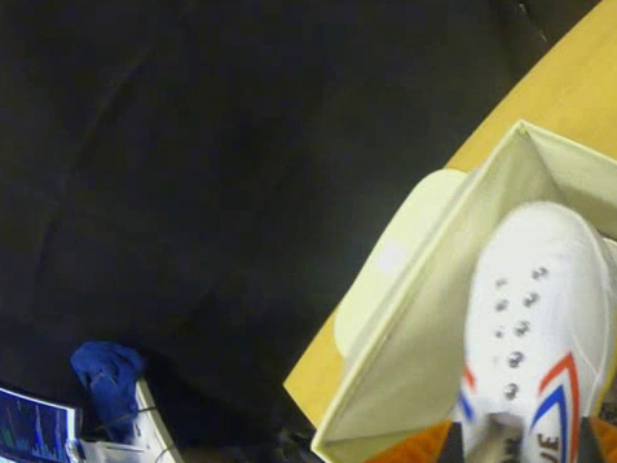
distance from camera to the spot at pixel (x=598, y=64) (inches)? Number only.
15.6
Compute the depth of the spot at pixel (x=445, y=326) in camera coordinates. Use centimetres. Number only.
25.9
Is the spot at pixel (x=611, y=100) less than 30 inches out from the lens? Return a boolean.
true
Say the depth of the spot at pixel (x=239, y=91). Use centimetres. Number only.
75.0
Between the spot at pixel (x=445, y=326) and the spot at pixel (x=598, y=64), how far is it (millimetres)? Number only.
426
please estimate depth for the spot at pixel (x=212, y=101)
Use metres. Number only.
0.740
